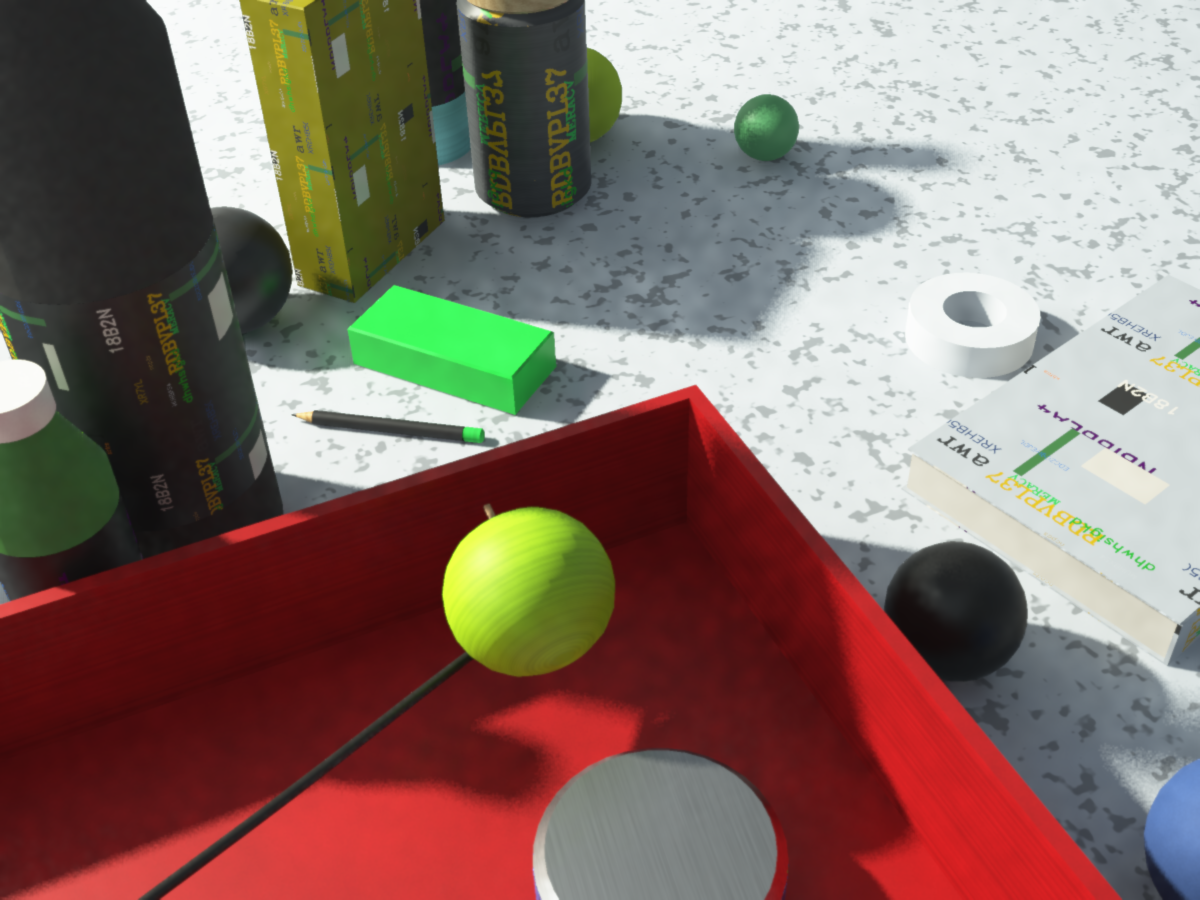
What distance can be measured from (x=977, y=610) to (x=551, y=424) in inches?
9.50

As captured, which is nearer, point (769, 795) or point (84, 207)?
point (84, 207)

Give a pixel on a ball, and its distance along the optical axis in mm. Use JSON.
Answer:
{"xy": [958, 609], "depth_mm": 526}

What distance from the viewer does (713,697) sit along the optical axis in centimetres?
55.4

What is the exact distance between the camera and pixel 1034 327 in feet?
2.305

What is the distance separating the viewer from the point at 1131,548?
579 millimetres

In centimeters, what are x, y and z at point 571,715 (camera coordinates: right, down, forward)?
(-1.1, 10.4, 55.0)

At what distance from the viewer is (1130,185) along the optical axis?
0.836m

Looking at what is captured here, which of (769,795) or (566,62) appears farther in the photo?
(566,62)

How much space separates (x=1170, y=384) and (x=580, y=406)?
28.0 centimetres

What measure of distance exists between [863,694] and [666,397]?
148 millimetres

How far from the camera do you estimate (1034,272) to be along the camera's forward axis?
77.1 centimetres

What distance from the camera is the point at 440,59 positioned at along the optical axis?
32.73 inches

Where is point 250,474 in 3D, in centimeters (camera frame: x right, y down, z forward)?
(-14.9, 1.0, 59.7)

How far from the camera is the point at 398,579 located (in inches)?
22.54

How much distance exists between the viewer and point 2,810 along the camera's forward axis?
524 mm

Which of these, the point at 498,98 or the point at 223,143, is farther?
the point at 223,143
